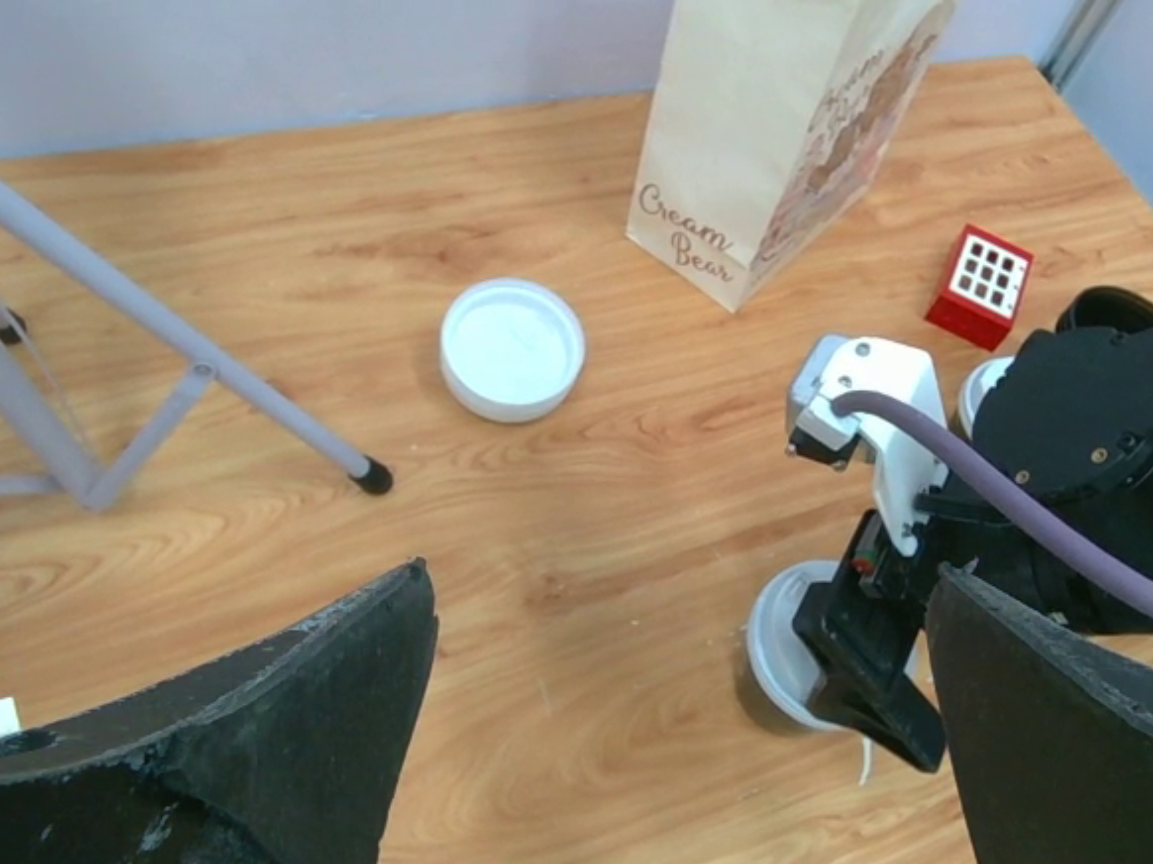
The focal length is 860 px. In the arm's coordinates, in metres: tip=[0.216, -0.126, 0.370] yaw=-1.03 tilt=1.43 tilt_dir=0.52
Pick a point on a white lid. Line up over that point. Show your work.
White lid: at (514, 341)
Spot straight below the gripper: (560, 861)
Offset right in the picture ≈ -0.058 m
Offset up in the picture ≈ 0.310 m
Picture right, in the arm's axes = (cos(yaw), sin(yaw)) = (cos(-1.03), sin(-1.03)) = (0.515, -0.857)
Picture up, in the arm's axes = (-sin(yaw), cos(yaw)) = (0.857, 0.515)
Move = offset right · picture right + offset up · picture up = -0.058 · (0.515, -0.857) + 0.310 · (0.857, 0.515) = (0.236, 0.209) m
Goal = tip + move = (0.216, -0.126) + (0.236, 0.209) = (0.452, 0.083) m
Distance to move = √(0.236² + 0.209²) = 0.315 m
Lined up before moving (within 0.02 m)? 0.315 ≥ 0.02, so no
